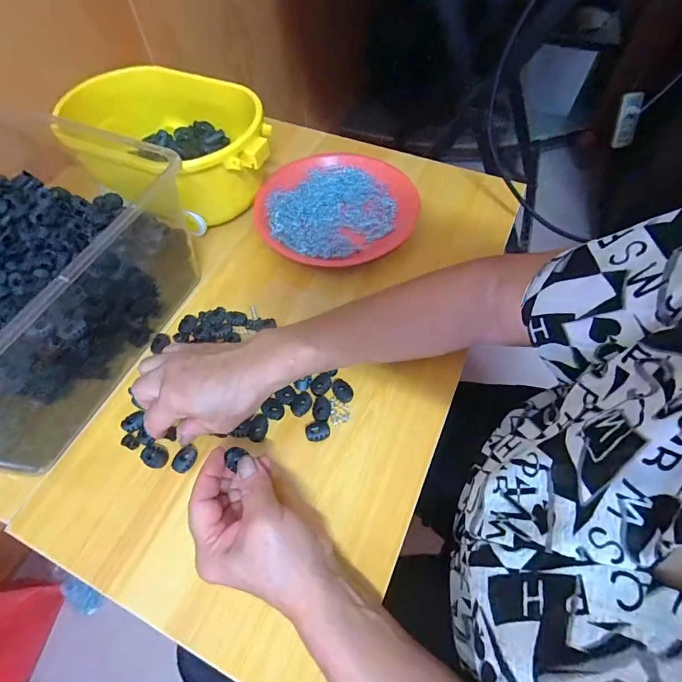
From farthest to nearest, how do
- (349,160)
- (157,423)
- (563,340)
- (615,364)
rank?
(349,160) → (157,423) → (563,340) → (615,364)

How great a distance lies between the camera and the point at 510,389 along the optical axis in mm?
482

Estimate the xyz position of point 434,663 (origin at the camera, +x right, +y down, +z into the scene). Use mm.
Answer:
(61, 211, 259)

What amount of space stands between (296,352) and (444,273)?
143 millimetres

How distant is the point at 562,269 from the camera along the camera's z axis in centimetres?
27.0

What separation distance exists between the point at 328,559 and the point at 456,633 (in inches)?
5.29

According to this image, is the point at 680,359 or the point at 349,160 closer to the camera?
the point at 680,359

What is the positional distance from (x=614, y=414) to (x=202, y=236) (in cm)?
45.2

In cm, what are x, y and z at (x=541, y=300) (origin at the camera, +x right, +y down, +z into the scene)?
(14.1, -2.8, 27.9)

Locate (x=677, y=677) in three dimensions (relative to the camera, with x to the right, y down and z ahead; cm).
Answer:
(13.7, 13.7, 16.2)

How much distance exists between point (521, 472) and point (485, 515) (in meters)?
0.040

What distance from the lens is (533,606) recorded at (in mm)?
215

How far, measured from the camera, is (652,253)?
0.738 feet

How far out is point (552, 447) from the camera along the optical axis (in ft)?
0.823

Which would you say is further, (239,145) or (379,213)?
(379,213)

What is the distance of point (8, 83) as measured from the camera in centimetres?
49.5

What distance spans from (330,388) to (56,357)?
0.229 meters

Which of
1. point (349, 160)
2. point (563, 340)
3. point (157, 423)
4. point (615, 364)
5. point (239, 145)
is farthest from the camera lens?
point (349, 160)

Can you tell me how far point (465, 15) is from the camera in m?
0.642

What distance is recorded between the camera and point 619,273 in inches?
9.29

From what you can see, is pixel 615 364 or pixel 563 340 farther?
pixel 563 340

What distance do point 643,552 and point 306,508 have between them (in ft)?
0.737

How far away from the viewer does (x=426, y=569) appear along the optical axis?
421 millimetres
